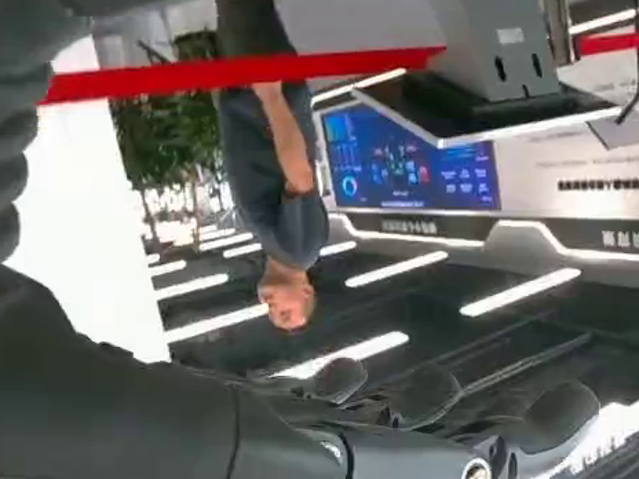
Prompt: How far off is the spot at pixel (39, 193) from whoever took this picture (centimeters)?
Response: 241.6 centimeters

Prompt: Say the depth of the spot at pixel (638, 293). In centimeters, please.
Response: 505.4 centimeters

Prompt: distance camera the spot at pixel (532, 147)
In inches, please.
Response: 228.2 inches

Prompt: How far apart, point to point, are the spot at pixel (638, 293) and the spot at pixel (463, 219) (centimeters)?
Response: 234.8 centimeters

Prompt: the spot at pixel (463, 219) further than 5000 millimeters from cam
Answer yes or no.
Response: yes

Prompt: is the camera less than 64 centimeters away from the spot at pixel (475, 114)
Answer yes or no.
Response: no

